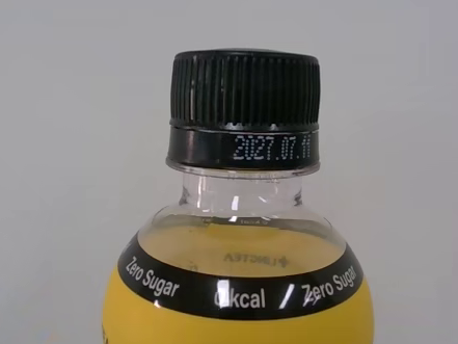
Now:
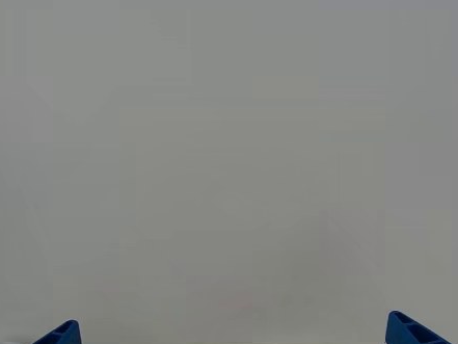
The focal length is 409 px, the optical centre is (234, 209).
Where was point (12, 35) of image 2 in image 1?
out of view
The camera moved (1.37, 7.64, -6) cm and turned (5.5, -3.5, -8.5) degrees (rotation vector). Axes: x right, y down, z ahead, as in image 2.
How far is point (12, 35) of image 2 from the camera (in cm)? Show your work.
In image 1: out of view, so can't triangulate
Estimated depth ≈ 28.7 cm
